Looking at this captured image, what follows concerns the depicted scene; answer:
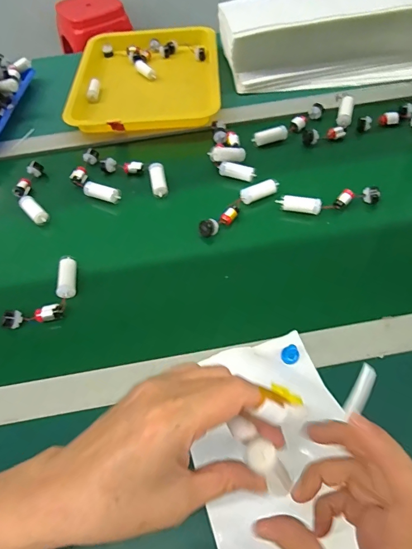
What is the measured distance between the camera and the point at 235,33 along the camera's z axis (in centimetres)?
65.6

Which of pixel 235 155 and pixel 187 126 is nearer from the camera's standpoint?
pixel 235 155

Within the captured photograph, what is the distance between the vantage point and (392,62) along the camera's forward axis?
712 mm

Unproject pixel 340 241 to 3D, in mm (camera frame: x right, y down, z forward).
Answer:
(184, -45, 529)

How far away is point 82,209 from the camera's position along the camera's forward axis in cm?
58.3

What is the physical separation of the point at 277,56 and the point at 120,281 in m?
0.513

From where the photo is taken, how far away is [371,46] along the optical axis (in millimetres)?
681

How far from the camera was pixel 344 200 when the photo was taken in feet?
1.747

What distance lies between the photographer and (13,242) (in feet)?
1.816

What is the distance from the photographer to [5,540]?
202 mm

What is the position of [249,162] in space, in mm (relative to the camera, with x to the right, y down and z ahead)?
(71, -182, 633)

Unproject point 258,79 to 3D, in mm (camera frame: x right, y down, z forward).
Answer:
(96, -357, 712)

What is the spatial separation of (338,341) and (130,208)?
349 mm

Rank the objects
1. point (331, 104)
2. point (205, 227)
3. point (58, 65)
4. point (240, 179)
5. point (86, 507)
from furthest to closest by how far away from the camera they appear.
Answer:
point (58, 65) → point (331, 104) → point (240, 179) → point (205, 227) → point (86, 507)

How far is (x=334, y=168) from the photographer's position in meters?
0.642

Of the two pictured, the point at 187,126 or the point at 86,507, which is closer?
the point at 86,507

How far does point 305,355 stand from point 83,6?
186.2 centimetres

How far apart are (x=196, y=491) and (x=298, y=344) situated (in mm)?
237

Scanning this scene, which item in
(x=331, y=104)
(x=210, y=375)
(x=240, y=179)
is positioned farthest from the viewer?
(x=331, y=104)

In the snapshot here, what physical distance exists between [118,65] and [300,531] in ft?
2.757

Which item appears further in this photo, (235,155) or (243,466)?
(235,155)

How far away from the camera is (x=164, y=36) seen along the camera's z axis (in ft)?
2.725

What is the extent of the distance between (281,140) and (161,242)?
0.260 m
